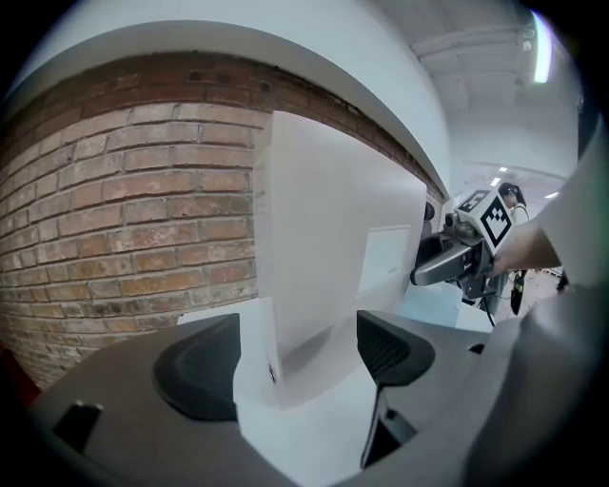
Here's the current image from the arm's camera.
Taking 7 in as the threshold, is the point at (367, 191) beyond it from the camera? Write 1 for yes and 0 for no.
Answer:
0
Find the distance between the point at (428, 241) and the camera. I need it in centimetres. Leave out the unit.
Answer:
20.1
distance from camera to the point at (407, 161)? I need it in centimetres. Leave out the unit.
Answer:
78.1
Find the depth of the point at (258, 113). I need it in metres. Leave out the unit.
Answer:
0.295
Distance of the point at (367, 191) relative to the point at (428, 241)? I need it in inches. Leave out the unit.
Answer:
8.2
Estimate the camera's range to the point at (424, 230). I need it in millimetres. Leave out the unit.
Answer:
863
